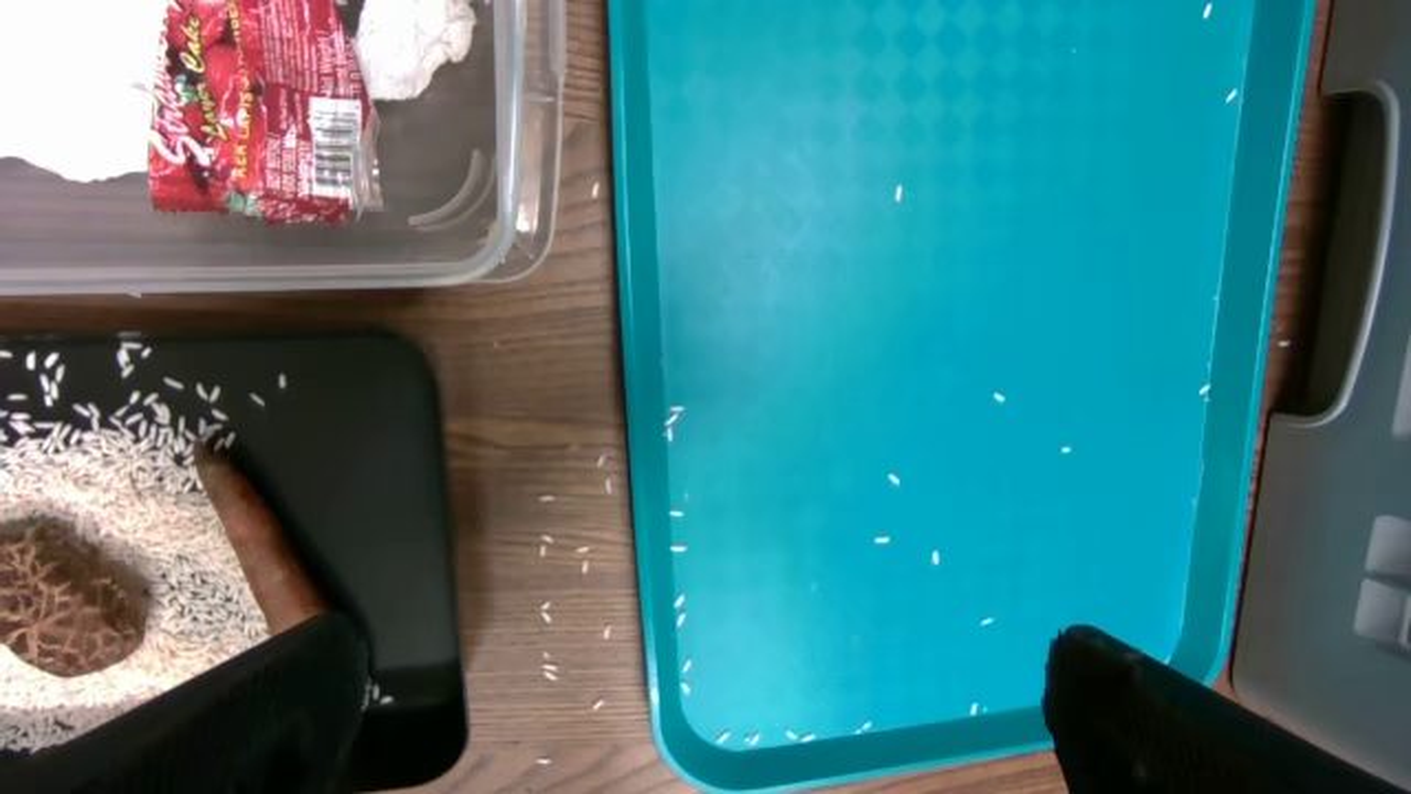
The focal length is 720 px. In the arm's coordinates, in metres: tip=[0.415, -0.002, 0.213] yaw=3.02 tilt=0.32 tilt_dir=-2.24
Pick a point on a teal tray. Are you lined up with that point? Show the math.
Teal tray: at (949, 331)
Where the gripper would land: (617, 385)
Error right in the image ≈ 0.150 m
Error up in the image ≈ 0.022 m
Image right, in the arm's axes = (cos(yaw), sin(yaw)) = (cos(3.02), sin(3.02)) = (-0.993, 0.121)
Image up, in the arm's axes = (-sin(yaw), cos(yaw)) = (-0.121, -0.993)
Move = error right × image right + error up × image up = 0.150 × (-0.993, 0.121) + 0.022 × (-0.121, -0.993) = (-0.152, -0.004) m
New position = tip + move = (0.415, -0.002) + (-0.152, -0.004) = (0.263, -0.006) m
Distance to move = √((-0.152)² + (-0.004)²) = 0.152 m
Lined up (within 0.02 m)? 0.152 ≥ 0.02, so no
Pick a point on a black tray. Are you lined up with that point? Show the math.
Black tray: at (378, 486)
Where the gripper would land: (617, 385)
Error right in the image ≈ -0.100 m
Error up in the image ≈ -0.041 m
Image right, in the arm's axes = (cos(yaw), sin(yaw)) = (cos(3.02), sin(3.02)) = (-0.993, 0.121)
Image up, in the arm's axes = (-sin(yaw), cos(yaw)) = (-0.121, -0.993)
Move = error right × image right + error up × image up = -0.100 × (-0.993, 0.121) + (-0.041) × (-0.121, -0.993) = (0.104, 0.029) m
New position = tip + move = (0.415, -0.002) + (0.104, 0.029) = (0.519, 0.027) m
Distance to move = √(0.104² + 0.029²) = 0.108 m
Lined up (within 0.02 m)? 0.108 ≥ 0.02, so no
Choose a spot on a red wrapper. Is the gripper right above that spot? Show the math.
Red wrapper: at (243, 111)
Where the gripper would land: (617, 385)
Error right in the image ≈ -0.124 m
Error up in the image ≈ 0.100 m
Image right, in the arm's axes = (cos(yaw), sin(yaw)) = (cos(3.02), sin(3.02)) = (-0.993, 0.121)
Image up, in the arm's axes = (-sin(yaw), cos(yaw)) = (-0.121, -0.993)
Move = error right × image right + error up × image up = -0.124 × (-0.993, 0.121) + 0.100 × (-0.121, -0.993) = (0.111, -0.114) m
New position = tip + move = (0.415, -0.002) + (0.111, -0.114) = (0.526, -0.116) m
Distance to move = √(0.111² + (-0.114)²) = 0.159 m
Lined up (within 0.02 m)? 0.159 ≥ 0.02, so no
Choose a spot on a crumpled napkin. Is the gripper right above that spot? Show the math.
Crumpled napkin: at (419, 40)
Where the gripper would land: (617, 385)
Error right in the image ≈ -0.069 m
Error up in the image ≈ 0.129 m
Image right, in the arm's axes = (cos(yaw), sin(yaw)) = (cos(3.02), sin(3.02)) = (-0.993, 0.121)
Image up, in the arm's axes = (-sin(yaw), cos(yaw)) = (-0.121, -0.993)
Move = error right × image right + error up × image up = -0.069 × (-0.993, 0.121) + 0.129 × (-0.121, -0.993) = (0.053, -0.136) m
New position = tip + move = (0.415, -0.002) + (0.053, -0.136) = (0.468, -0.138) m
Distance to move = √(0.053² + (-0.136)²) = 0.146 m
Lined up (within 0.02 m)? 0.146 ≥ 0.02, so no
